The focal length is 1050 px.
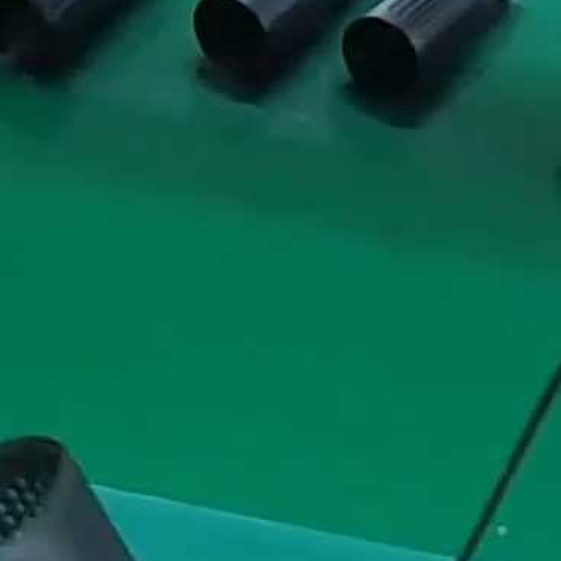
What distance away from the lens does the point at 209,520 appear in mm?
434

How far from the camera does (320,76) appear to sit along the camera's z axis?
0.659 metres

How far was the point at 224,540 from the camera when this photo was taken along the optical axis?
1.419ft

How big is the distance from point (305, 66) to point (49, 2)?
0.534 ft

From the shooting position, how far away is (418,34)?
628 millimetres

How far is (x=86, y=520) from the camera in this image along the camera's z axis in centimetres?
21.5

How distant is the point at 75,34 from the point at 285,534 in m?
0.336

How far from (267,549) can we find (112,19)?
1.214 feet

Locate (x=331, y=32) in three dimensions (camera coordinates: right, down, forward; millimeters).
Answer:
(33, -162, 676)

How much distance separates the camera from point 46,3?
60.6cm

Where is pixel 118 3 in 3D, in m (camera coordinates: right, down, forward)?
(-0.104, -0.178, 0.666)

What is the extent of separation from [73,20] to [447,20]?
0.757ft

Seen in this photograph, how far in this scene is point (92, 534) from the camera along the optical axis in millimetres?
215

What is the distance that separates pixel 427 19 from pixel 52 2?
0.226 m

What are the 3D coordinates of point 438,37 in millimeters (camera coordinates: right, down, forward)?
(98, -151, 642)

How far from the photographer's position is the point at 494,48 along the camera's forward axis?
2.355 ft

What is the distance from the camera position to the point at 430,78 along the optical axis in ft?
2.097
